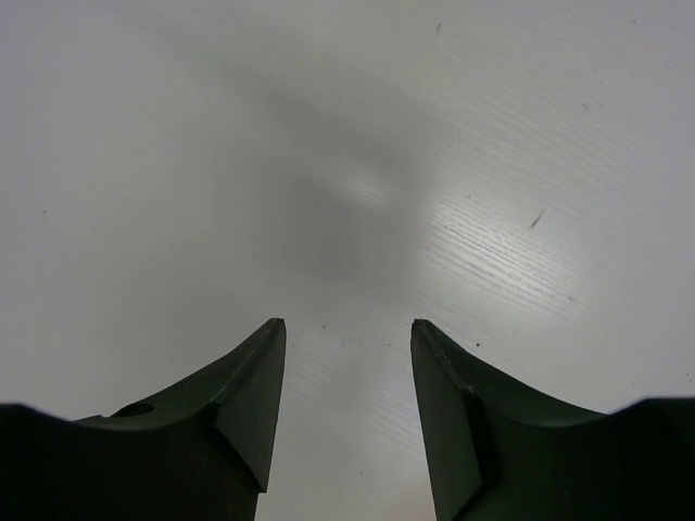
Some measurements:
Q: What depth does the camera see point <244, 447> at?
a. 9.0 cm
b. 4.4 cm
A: a.
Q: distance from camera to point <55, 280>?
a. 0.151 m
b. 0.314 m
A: b.
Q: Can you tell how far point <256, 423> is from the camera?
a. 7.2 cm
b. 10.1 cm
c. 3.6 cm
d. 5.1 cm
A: b.
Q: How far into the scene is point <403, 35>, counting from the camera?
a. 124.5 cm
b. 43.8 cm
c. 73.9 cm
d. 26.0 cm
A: d.
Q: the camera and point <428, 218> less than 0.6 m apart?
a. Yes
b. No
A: a.
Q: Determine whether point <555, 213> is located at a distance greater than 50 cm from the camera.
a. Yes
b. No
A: b.
